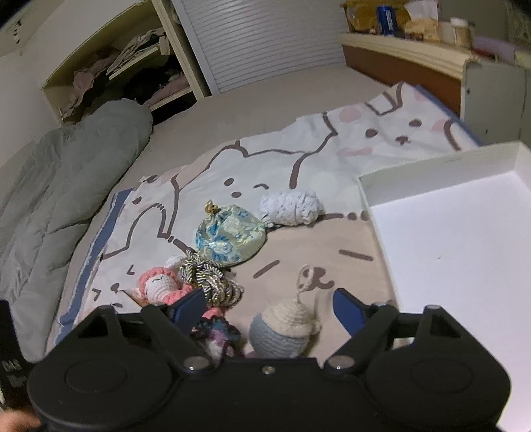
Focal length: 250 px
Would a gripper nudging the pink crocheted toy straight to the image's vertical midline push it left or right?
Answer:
right
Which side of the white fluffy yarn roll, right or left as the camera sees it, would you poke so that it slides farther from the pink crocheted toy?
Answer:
left
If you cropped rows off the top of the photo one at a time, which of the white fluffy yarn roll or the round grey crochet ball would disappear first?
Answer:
the white fluffy yarn roll
